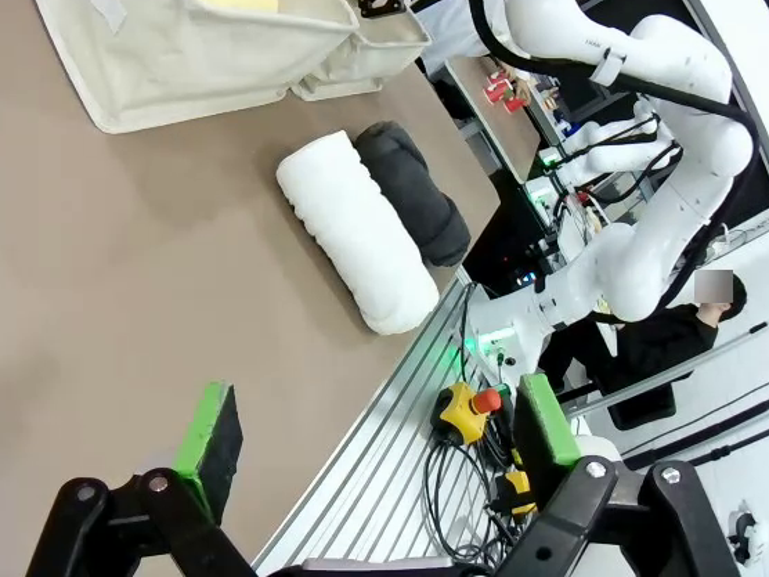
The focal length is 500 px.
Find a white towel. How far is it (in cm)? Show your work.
Pixel: (332, 193)
Endpoints: (303, 147), (417, 325)
Apparent span = √((417 - 303)² + (325 - 147)²) = 211 px
Real span ≈ 20.9 cm
Distance from the camera = focal length · real span / apparent span = 500 · 20.9 / 211 = 49.5 cm
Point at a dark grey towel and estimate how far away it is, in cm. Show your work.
Pixel: (393, 161)
Endpoints: (372, 126), (459, 262)
Apparent span = √((459 - 372)² + (262 - 126)²) = 161 px
Real span ≈ 21.3 cm
Distance from the camera = focal length · real span / apparent span = 500 · 21.3 / 161 = 66.1 cm
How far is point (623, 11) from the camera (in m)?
3.85
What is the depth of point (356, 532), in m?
0.56
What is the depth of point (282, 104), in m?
0.58
